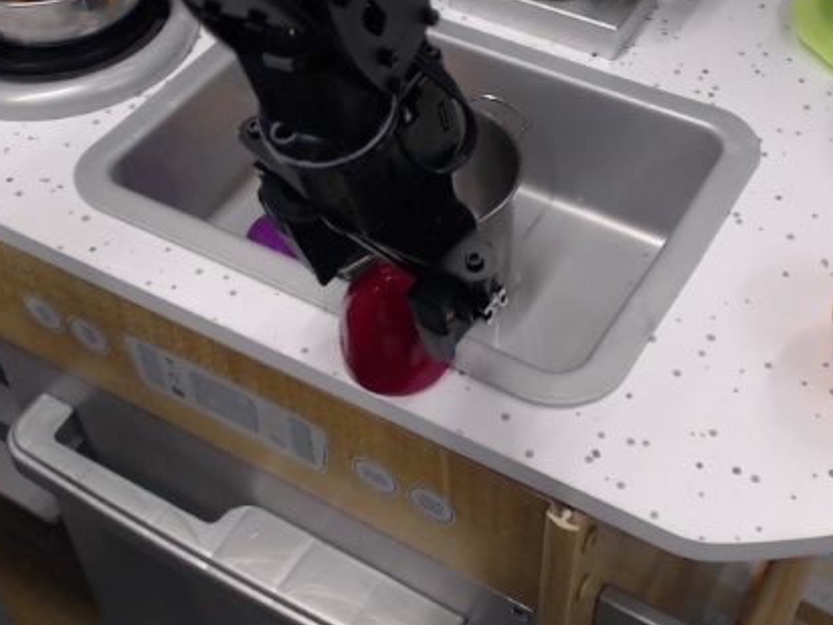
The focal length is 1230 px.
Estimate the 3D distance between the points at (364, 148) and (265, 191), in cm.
8.1
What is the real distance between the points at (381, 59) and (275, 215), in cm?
11.2
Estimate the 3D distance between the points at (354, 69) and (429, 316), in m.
0.104
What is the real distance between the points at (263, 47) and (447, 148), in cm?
8.6
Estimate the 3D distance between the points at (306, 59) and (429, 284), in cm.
9.6
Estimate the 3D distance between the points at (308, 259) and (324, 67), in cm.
13.8
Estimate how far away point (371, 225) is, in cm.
37.0
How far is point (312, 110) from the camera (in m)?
0.326
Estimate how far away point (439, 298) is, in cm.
37.7
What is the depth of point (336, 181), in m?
0.352
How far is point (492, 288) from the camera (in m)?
0.381
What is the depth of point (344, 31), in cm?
29.1
